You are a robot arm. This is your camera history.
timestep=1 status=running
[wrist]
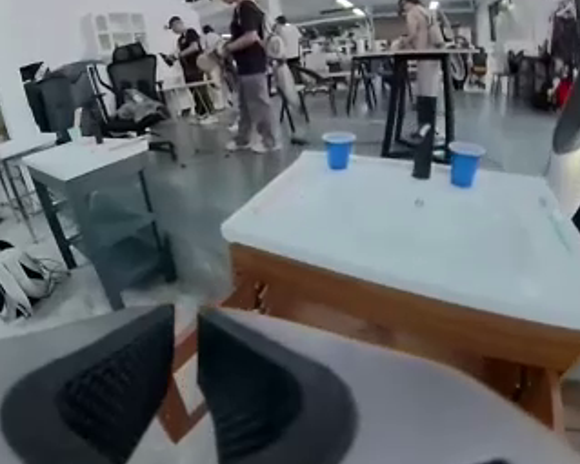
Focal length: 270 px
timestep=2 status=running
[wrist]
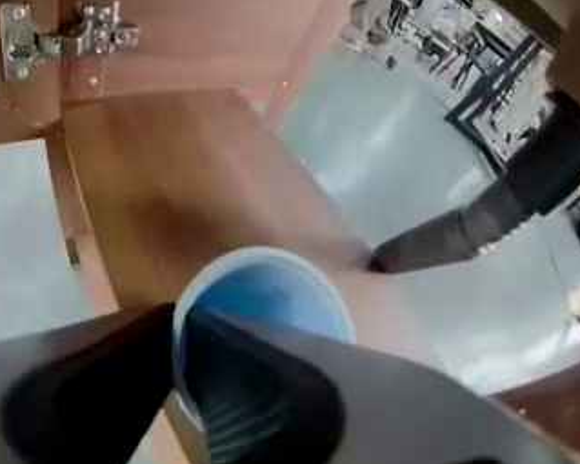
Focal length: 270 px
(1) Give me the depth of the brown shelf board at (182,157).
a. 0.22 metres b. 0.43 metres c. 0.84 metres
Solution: a
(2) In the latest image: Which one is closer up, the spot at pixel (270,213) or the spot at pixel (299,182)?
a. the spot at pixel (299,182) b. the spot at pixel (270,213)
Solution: b
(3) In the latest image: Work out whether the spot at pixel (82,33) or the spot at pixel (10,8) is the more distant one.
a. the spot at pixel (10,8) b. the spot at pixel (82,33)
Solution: b
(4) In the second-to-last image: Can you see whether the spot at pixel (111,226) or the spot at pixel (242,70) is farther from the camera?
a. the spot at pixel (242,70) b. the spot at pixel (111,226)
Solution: a
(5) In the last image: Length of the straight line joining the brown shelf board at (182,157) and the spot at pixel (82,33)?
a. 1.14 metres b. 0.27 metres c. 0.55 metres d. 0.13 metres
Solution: d
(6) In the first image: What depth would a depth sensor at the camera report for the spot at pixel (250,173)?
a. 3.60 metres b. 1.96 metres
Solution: b
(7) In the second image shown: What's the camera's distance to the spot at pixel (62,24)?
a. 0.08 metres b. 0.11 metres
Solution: b
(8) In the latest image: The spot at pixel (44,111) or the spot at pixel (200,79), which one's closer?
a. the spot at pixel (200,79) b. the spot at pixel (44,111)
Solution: b
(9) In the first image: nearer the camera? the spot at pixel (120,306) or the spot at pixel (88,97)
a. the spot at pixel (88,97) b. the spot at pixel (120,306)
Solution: b
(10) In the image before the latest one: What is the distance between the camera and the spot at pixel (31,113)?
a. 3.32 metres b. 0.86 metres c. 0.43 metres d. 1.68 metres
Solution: d
